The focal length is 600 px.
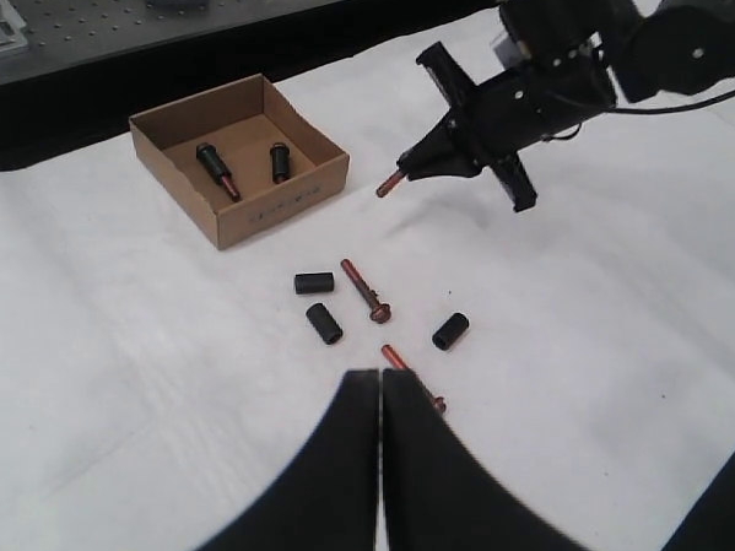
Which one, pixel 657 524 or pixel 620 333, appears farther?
pixel 620 333

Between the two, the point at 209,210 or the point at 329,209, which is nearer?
the point at 209,210

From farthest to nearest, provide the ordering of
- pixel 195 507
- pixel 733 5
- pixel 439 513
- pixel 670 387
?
pixel 670 387
pixel 195 507
pixel 733 5
pixel 439 513

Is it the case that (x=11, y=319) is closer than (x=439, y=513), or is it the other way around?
(x=439, y=513)

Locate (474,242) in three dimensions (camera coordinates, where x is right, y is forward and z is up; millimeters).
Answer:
(105, 596, 33)

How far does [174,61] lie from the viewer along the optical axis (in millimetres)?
644

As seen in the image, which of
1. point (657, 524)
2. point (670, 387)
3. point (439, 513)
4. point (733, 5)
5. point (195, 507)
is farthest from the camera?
point (670, 387)

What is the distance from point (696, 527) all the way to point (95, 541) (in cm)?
42.4

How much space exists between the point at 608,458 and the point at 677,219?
312mm

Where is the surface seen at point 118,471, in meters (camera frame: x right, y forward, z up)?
(-0.169, 0.422, -0.133)

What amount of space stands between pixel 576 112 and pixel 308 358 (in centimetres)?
27.3

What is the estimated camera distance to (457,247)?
589 mm

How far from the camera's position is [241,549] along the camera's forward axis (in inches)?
2.51

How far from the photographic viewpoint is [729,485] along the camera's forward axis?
0.487 m

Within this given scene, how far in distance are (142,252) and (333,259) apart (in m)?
0.165

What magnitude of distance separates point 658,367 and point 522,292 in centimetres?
13.3

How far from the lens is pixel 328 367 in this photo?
0.492m

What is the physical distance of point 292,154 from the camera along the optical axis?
0.625 m

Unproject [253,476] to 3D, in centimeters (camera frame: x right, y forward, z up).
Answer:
(-8.0, 43.3, -14.1)

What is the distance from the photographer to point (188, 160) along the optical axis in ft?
1.958

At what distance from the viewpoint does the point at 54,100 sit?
0.590m

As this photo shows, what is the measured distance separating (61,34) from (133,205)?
0.640 feet

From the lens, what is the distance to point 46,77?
1.865 ft
